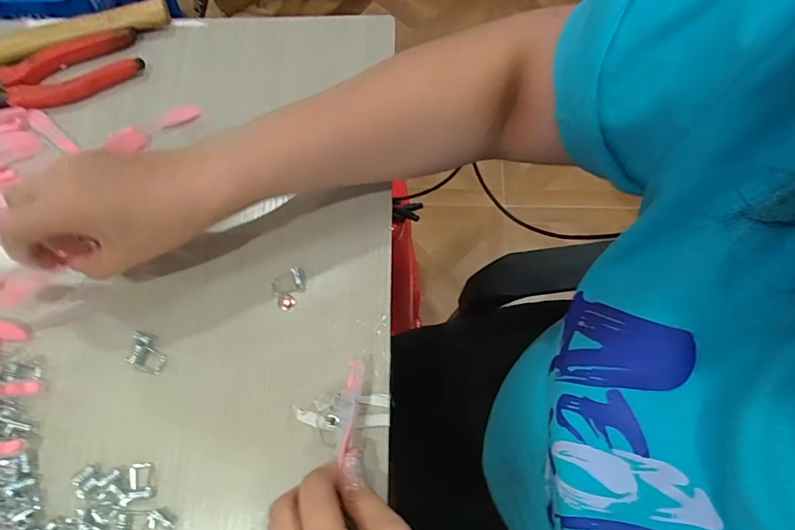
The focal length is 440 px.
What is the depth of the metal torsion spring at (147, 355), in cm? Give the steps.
Edge pixels: (130, 348), (167, 359)
Actual size ≈ 2.7 cm
Apparent size = √((167 - 130)² + (359 - 348)²) = 39 px
Distance = focal length × actual size / apparent size = 440 × 2.7 / 39 = 30.5 cm
